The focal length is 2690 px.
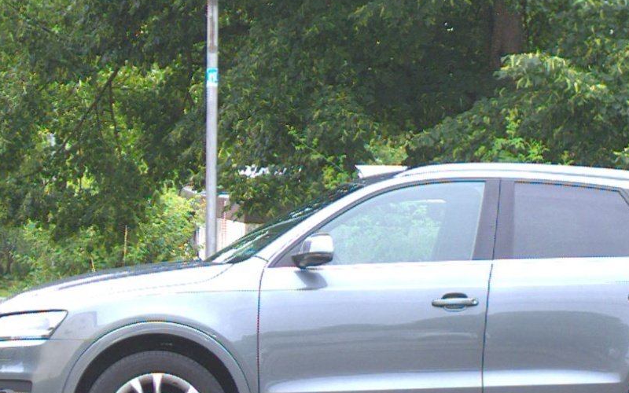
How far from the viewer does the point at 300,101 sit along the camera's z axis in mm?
18135

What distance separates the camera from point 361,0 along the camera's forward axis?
18258 millimetres

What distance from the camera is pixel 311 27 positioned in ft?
60.5

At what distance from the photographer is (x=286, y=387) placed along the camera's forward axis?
40.5 ft

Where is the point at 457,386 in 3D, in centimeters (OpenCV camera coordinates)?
(66, 86, 1241)

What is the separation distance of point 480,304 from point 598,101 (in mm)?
2971

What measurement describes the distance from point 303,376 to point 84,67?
8405 mm

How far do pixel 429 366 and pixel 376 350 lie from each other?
10.1 inches

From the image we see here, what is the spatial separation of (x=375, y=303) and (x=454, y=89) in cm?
654

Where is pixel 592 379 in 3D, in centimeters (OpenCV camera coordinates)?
(128, 84, 1248)

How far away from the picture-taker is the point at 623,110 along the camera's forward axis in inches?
604

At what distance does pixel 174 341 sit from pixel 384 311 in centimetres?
99

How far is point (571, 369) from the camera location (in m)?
12.4

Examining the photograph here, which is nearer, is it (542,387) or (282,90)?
(542,387)

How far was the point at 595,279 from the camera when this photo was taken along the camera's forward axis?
12512 millimetres

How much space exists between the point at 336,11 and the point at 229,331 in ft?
21.2

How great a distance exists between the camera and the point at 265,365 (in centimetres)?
1236

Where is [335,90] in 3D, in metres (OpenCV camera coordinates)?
(0.14, -0.71, 18.15)

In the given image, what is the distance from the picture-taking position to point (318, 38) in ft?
60.2
